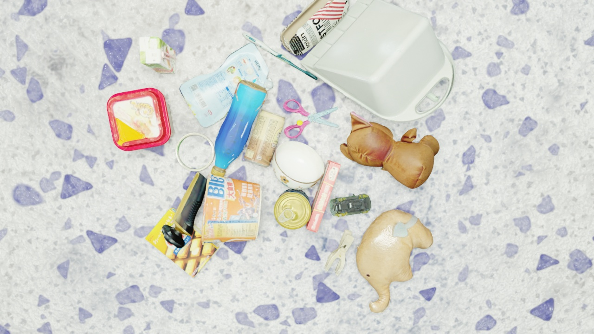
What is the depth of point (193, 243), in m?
0.929
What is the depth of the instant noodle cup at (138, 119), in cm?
88.2
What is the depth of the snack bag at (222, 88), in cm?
92.2
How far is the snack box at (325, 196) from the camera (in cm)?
92.0
